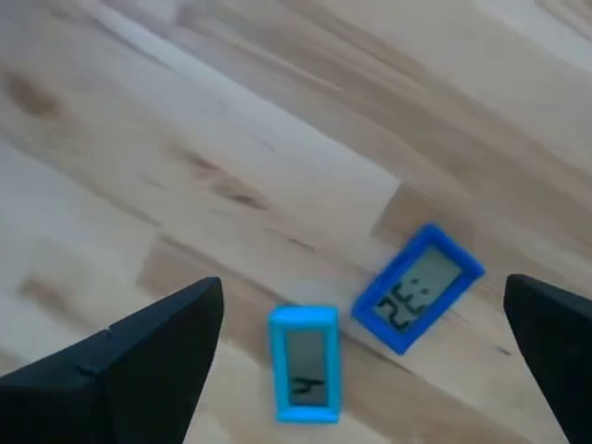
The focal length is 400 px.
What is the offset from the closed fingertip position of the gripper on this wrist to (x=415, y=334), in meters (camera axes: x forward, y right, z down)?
(0.092, 0.040, 0.039)

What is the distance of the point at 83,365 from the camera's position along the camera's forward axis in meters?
0.064

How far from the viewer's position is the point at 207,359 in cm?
9.8

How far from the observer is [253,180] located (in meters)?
0.218

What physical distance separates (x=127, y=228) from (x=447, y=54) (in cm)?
19.6

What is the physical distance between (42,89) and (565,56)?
27.2 cm

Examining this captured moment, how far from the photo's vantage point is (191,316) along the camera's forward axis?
8.9 cm

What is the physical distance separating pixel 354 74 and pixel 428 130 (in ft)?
0.151

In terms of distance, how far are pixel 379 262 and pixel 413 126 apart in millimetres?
73

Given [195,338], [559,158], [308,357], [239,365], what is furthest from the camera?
[239,365]

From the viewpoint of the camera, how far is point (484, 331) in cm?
20.7

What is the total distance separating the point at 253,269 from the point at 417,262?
0.090m

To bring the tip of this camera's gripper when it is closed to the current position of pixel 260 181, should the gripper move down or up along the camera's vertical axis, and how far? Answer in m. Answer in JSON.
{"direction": "up", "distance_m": 0.040}

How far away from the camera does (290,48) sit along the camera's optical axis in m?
0.201

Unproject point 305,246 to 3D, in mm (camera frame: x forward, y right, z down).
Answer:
(218, 6, 13)

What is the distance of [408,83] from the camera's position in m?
0.192

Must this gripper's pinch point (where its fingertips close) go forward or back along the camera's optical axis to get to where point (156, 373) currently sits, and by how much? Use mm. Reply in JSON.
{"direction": "back", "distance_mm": 31}

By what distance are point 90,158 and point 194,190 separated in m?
0.063

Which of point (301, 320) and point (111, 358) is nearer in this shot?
point (111, 358)

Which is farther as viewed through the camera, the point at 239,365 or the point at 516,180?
the point at 239,365

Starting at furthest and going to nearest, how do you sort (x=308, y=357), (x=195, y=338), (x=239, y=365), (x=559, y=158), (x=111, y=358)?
(x=239, y=365) → (x=308, y=357) → (x=559, y=158) → (x=195, y=338) → (x=111, y=358)

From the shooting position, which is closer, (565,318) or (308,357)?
(565,318)

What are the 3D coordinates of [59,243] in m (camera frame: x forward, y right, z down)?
(0.249, -0.139, 0.013)

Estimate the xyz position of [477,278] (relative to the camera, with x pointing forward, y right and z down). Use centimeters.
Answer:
(18.7, 8.9, 2.7)

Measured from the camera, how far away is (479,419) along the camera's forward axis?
0.710 ft

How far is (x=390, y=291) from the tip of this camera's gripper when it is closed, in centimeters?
9.8

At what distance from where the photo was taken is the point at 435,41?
0.186 m
